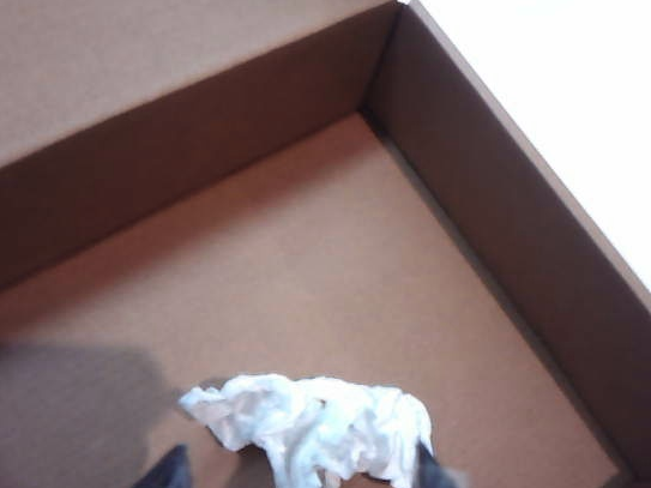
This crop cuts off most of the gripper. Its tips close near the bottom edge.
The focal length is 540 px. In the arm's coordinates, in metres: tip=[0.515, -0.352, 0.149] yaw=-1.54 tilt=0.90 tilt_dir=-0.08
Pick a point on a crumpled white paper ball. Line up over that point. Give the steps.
Crumpled white paper ball: pixel (313, 428)
Going straight down, the gripper lands at: (287, 467)
Error right in the image ≈ 0.006 m
Error up in the image ≈ 0.010 m
Image right, in the arm's axes = (cos(yaw), sin(yaw)) = (cos(-1.54), sin(-1.54)) = (0.031, -1.000)
Image up, in the arm's axes = (-sin(yaw), cos(yaw)) = (1.000, 0.031)
Move = error right · image right + error up · image up = 0.006 · (0.031, -1.000) + 0.010 · (1.000, 0.031) = (0.010, -0.006) m
Target = tip + move = (0.515, -0.352) + (0.010, -0.006) = (0.525, -0.358) m
Distance to move = √(0.010² + (-0.006)²) = 0.012 m
Already lined up (within 0.02 m)? 0.012 < 0.02, so yes
